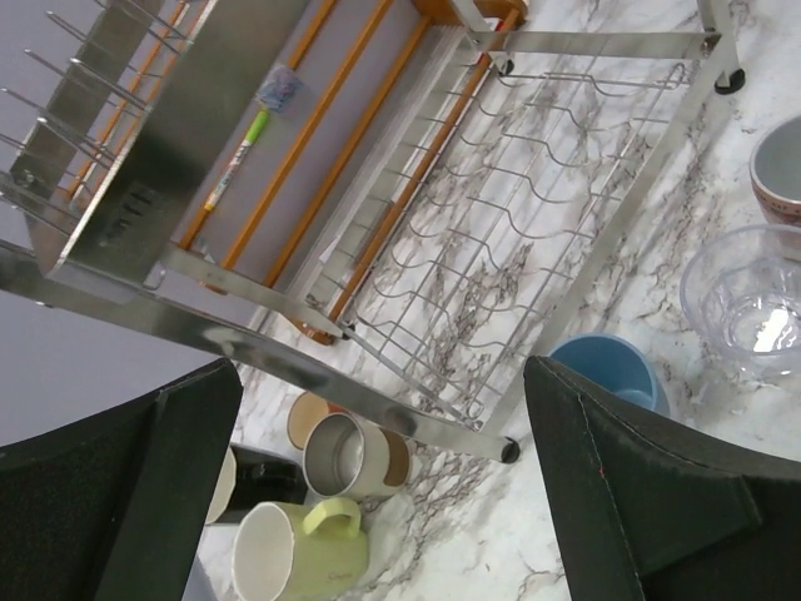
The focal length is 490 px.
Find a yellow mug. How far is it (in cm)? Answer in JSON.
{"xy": [295, 551], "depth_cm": 39.8}
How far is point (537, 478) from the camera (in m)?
0.414
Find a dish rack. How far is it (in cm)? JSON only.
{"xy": [104, 193], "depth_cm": 17.9}
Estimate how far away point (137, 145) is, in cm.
17.9
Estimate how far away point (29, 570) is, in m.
0.066
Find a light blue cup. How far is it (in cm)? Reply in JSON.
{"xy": [602, 357], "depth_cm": 33.9}
